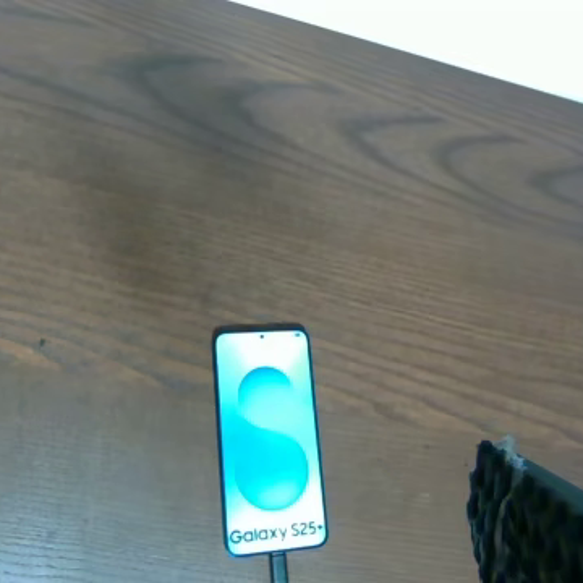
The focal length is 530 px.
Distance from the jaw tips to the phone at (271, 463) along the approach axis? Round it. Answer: 22 cm
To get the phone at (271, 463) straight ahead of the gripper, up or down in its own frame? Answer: down
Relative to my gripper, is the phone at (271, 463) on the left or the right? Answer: right
